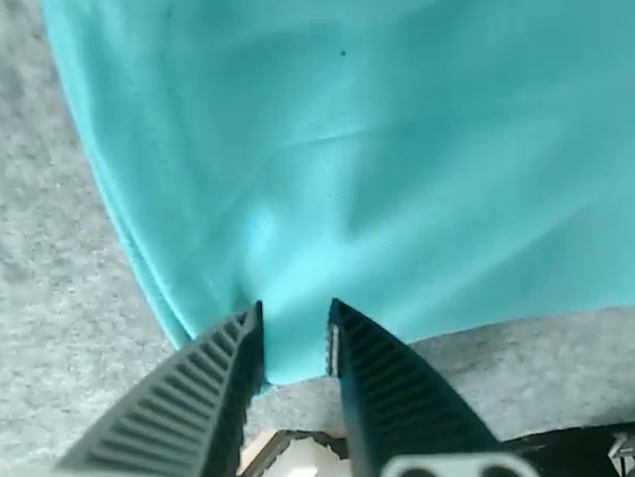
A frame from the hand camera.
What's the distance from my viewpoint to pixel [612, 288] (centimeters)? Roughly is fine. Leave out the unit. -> 19
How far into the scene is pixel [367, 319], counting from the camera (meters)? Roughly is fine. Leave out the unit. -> 0.12
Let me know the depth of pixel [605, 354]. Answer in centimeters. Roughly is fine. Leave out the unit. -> 23
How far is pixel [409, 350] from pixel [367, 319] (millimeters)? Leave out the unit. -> 15
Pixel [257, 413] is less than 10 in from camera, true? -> yes
